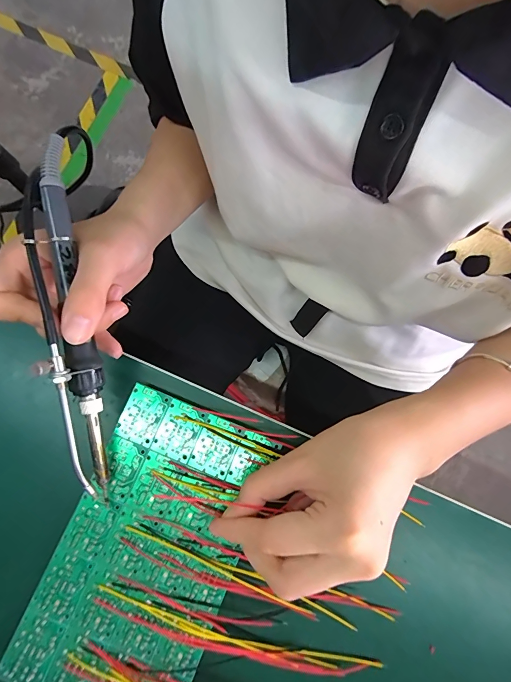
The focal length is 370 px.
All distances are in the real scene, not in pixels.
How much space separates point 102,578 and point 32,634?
46mm

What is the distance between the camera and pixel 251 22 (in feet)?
0.602

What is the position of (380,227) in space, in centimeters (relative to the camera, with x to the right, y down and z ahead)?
(8.1, -7.4, 23.9)

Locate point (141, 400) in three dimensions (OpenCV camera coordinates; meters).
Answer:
(-0.073, 0.038, 0.237)

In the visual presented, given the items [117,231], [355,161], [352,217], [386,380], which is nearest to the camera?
[355,161]

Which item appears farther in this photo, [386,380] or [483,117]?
[386,380]

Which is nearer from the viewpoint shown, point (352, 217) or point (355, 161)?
point (355, 161)

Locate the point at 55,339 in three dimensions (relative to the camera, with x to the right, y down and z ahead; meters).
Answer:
(-0.106, -0.001, 0.194)

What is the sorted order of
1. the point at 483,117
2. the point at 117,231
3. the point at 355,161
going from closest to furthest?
the point at 483,117 → the point at 355,161 → the point at 117,231

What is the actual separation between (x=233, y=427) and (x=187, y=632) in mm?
118

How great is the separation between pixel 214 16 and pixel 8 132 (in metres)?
1.248

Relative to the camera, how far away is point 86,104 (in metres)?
1.135

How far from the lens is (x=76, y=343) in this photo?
0.654 ft

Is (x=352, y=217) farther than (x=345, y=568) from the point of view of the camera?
Yes

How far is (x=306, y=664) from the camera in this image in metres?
0.218

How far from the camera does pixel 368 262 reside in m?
0.266

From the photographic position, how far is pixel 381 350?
1.303 ft

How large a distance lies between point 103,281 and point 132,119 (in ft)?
3.910

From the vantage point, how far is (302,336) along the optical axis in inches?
16.66

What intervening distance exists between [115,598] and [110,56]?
1507 mm

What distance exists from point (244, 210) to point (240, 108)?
0.260 feet

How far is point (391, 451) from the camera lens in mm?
209

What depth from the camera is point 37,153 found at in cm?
112.9
